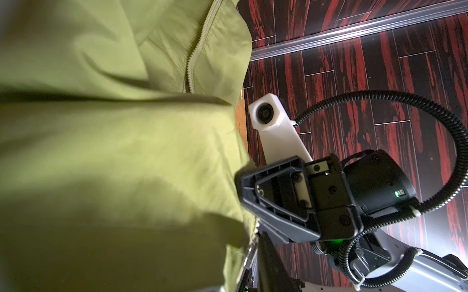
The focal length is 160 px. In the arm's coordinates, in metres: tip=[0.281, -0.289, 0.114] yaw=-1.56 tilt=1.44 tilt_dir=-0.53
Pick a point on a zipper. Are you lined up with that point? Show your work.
Zipper: pixel (210, 13)
Where the gripper would land, going straight down: (240, 243)
Error right in the image ≈ -0.017 m
Error up in the image ≈ 0.254 m
Image right, in the arm's axes = (cos(yaw), sin(yaw)) = (cos(-1.56), sin(-1.56)) = (0.011, -1.000)
Image up, in the arm's axes = (-sin(yaw), cos(yaw)) = (1.000, 0.011)
Move = error right × image right + error up × image up = -0.017 × (0.011, -1.000) + 0.254 × (1.000, 0.011) = (0.254, 0.020) m
Target = tip + move = (0.281, -0.289) + (0.254, 0.020) = (0.535, -0.269) m
Distance to move = √(0.254² + 0.020²) = 0.255 m
Lined up (within 0.02 m)? 0.255 ≥ 0.02, so no
